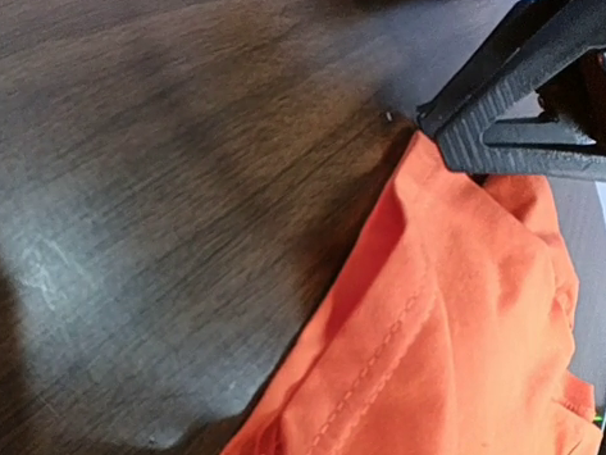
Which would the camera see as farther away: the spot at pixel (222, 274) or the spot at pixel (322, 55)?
the spot at pixel (322, 55)

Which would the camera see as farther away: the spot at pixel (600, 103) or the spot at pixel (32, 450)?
the spot at pixel (600, 103)

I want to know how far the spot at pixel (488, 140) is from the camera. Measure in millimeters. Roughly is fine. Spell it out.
one hundred thirty-four millimetres

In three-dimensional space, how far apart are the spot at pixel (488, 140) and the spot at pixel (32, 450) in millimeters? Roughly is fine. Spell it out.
one hundred fifty-three millimetres

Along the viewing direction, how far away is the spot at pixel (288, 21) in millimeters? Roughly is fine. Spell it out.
one hundred thirty-two millimetres

